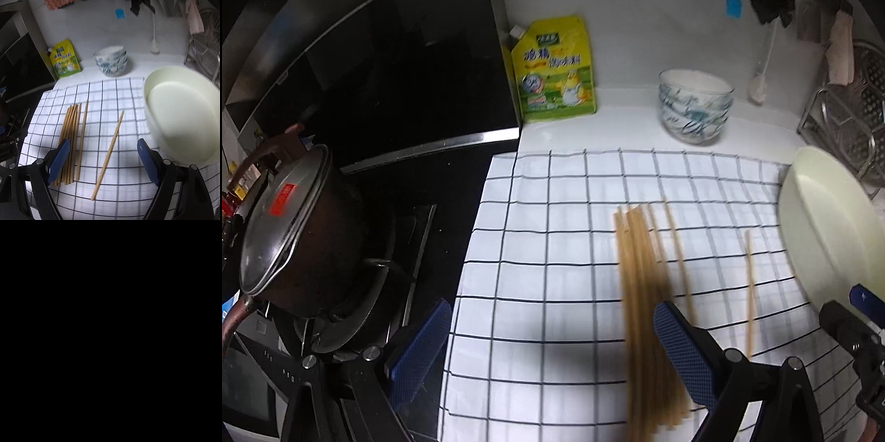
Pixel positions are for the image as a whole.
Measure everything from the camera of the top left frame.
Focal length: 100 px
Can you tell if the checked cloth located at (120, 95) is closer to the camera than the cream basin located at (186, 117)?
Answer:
Nope
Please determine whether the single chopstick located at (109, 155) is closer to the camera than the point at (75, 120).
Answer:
Yep
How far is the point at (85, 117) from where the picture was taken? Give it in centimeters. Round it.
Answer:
Estimated at 29 centimeters.
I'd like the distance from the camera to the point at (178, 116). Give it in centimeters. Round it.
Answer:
Its depth is about 23 centimeters.
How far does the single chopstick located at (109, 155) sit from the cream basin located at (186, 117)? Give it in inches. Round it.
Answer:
9 inches or so.
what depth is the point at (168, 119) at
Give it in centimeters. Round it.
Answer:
It's roughly 23 centimeters from the lens.
